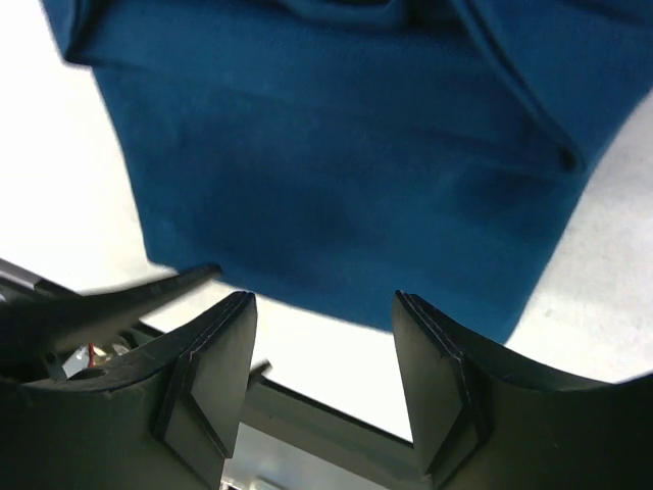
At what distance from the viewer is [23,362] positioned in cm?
13.2

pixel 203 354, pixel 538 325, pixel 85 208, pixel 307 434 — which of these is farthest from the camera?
pixel 307 434

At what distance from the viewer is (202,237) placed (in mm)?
235

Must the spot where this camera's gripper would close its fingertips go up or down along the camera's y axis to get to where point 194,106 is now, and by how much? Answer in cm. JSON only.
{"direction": "up", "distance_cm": 8.1}

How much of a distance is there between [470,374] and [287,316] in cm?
23.5

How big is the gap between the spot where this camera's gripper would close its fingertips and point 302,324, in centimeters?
15.5

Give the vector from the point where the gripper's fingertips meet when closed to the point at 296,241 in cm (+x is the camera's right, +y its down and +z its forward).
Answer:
(-1.2, -2.0, 6.4)

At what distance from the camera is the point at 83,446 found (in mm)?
50

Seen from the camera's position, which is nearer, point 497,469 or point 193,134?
point 497,469

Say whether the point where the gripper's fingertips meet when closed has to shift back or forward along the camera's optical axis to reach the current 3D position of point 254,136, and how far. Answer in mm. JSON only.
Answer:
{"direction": "forward", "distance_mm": 31}

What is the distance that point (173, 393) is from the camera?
7.1cm

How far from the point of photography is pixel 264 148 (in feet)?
0.60

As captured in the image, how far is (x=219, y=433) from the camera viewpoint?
10.0 centimetres

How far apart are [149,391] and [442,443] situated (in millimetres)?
62

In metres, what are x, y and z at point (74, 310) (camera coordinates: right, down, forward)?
(-0.089, 0.024, 0.143)

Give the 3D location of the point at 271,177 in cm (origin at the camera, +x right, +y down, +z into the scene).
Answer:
(-2.5, -3.2, 19.3)

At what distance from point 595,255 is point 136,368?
0.18 metres

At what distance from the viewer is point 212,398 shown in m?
0.09

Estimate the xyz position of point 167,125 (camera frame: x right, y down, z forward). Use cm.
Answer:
(-7.7, -5.8, 19.5)

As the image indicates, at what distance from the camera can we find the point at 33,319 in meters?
0.14

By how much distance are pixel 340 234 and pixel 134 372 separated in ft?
0.45

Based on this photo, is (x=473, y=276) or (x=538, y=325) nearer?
(x=473, y=276)

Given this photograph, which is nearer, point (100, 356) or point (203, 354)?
point (203, 354)

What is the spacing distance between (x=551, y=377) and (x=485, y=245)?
4.58 inches

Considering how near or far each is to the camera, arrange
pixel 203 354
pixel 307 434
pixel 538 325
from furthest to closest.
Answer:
pixel 307 434 > pixel 538 325 > pixel 203 354

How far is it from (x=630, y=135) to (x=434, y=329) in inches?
4.09

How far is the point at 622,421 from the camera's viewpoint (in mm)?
39
